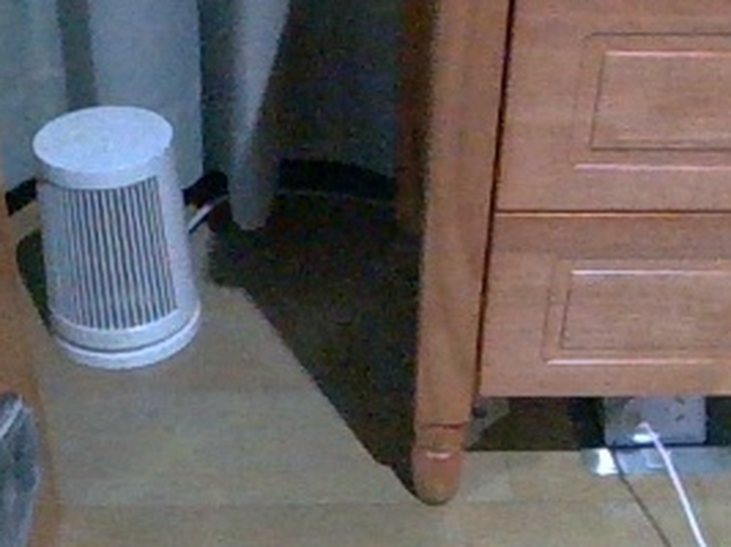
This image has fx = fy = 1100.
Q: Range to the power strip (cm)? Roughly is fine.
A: Approx. 86 cm.
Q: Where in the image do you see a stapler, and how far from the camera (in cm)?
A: Can't see any stapler.
